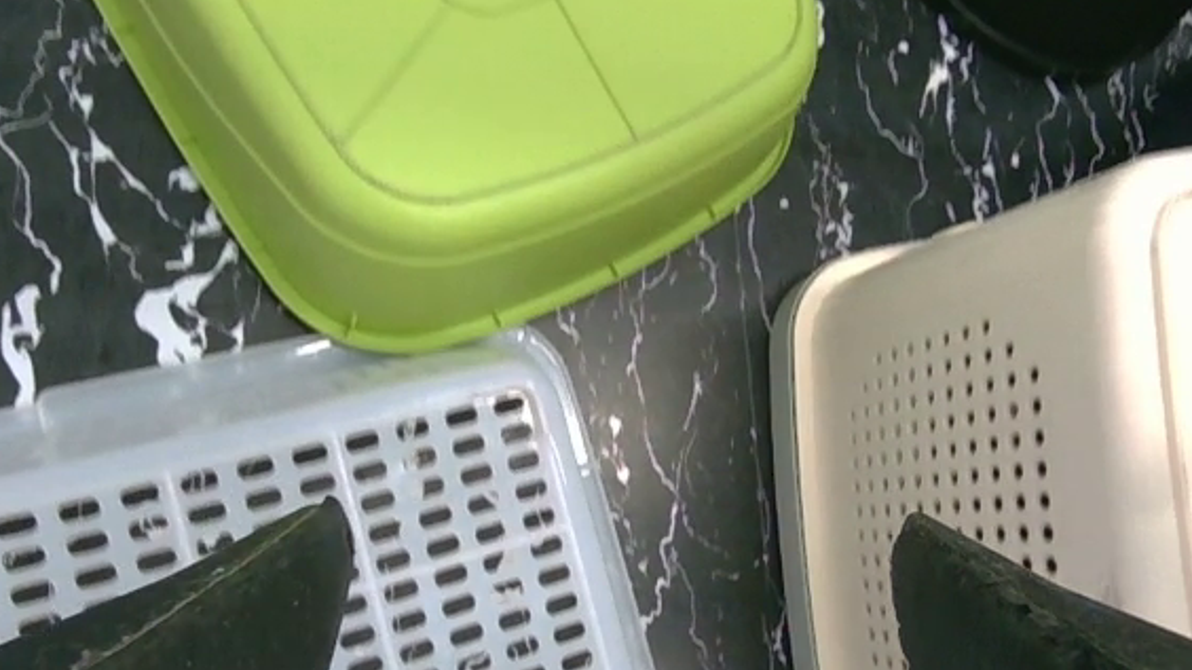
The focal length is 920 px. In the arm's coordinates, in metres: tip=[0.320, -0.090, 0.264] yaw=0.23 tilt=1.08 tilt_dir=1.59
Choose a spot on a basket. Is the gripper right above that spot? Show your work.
Basket: at (447, 611)
Where the gripper would land: (457, 541)
Error right in the image ≈ -0.002 m
Error up in the image ≈ -0.021 m
Image right, in the arm's axes = (cos(yaw), sin(yaw)) = (cos(0.23), sin(0.23)) = (0.974, 0.228)
Image up, in the arm's axes = (-sin(yaw), cos(yaw)) = (-0.228, 0.974)
Move = error right · image right + error up · image up = -0.002 · (0.974, 0.228) + (-0.021) · (-0.228, 0.974) = (0.003, -0.021) m
Target = tip + move = (0.320, -0.090) + (0.003, -0.021) = (0.323, -0.111) m
Length of the move = √(0.003² + (-0.021)²) = 0.021 m
Lined up (within 0.02 m)? 0.021 ≥ 0.02, so no
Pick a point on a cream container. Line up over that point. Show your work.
Cream container: at (1123, 379)
Where the gripper would land: (457, 541)
Error right in the image ≈ 0.179 m
Error up in the image ≈ 0.048 m
Image right, in the arm's axes = (cos(yaw), sin(yaw)) = (cos(0.23), sin(0.23)) = (0.974, 0.228)
Image up, in the arm's axes = (-sin(yaw), cos(yaw)) = (-0.228, 0.974)
Move = error right · image right + error up · image up = 0.179 · (0.974, 0.228) + 0.048 · (-0.228, 0.974) = (0.163, 0.088) m
Target = tip + move = (0.320, -0.090) + (0.163, 0.088) = (0.483, -0.002) m
Length of the move = √(0.163² + 0.088²) = 0.185 m
Lined up to begin with (within 0.02 m)? 0.185 ≥ 0.02, so no
